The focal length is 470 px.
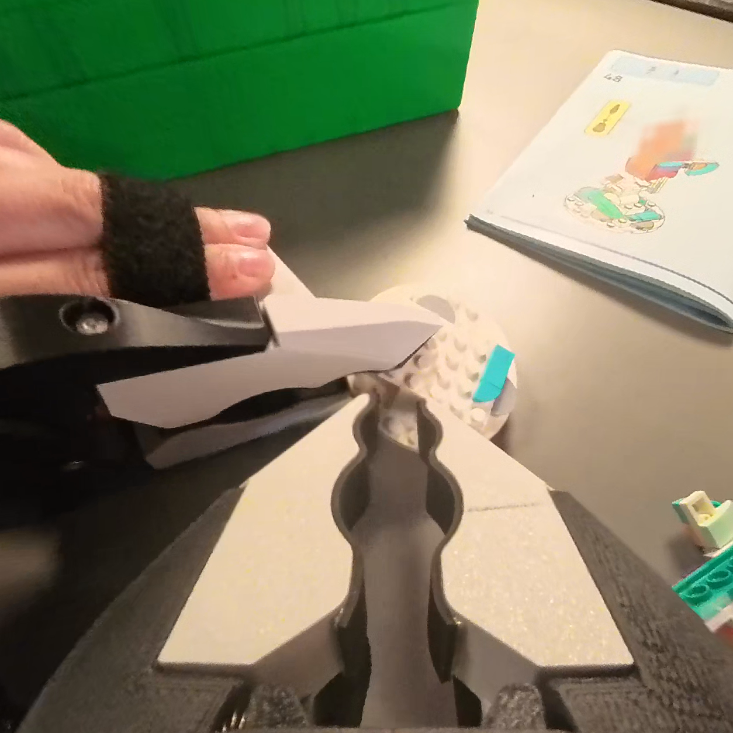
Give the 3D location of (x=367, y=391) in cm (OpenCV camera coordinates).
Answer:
(0.1, 1.0, 15.7)

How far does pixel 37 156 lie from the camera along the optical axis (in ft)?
0.445

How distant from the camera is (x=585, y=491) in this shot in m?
0.155

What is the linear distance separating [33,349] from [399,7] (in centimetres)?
22.4

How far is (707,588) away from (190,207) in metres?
0.169

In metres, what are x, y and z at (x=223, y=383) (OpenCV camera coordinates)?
(-0.036, 0.006, 0.125)

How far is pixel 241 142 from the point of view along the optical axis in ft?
0.875

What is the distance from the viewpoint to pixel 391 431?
0.151 m

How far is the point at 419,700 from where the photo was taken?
0.123 m

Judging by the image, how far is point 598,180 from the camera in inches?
9.32

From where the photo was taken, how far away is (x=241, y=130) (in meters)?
0.261

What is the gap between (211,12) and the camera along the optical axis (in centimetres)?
21.8

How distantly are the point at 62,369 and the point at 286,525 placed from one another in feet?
0.175

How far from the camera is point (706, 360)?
7.10 inches

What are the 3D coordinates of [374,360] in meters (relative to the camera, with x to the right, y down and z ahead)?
(0.003, 0.000, 0.145)
